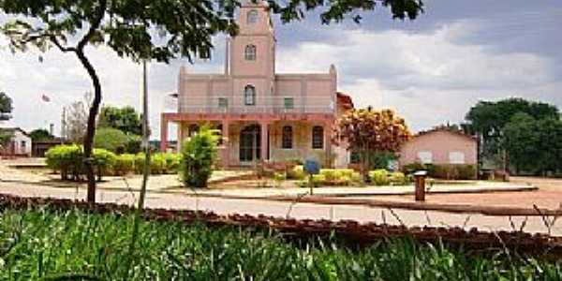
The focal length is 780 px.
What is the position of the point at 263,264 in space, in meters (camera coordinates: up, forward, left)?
(-0.48, 3.03, 0.07)

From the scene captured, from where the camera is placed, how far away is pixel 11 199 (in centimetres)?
779

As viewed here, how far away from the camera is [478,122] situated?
77750mm

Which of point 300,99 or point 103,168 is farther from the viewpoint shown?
point 300,99

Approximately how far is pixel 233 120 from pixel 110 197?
21.5 meters

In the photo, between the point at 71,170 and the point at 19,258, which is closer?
the point at 19,258

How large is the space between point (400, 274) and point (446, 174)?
3737 cm

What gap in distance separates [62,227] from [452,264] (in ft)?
7.69

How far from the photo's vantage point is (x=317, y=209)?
17.7m

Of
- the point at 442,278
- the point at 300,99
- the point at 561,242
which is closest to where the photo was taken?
the point at 442,278

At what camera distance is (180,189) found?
25078 mm

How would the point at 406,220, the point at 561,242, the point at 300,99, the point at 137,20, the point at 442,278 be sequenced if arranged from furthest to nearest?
the point at 300,99 > the point at 406,220 > the point at 137,20 > the point at 561,242 > the point at 442,278

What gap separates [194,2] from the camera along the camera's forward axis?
285 inches

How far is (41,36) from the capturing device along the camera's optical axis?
1045cm

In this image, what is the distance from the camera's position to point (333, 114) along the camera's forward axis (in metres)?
40.8

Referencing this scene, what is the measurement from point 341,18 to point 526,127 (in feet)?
168

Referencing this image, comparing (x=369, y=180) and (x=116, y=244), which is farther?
(x=369, y=180)

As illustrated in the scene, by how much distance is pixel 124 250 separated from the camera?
3.34 meters

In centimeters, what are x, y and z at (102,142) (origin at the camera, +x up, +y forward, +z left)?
(-12, 3969, 911)

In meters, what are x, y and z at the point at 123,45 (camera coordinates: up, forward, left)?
(1.17, 9.59, 1.95)

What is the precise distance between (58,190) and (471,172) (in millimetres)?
23133

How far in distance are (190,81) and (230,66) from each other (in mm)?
2420

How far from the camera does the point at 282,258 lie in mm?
3080
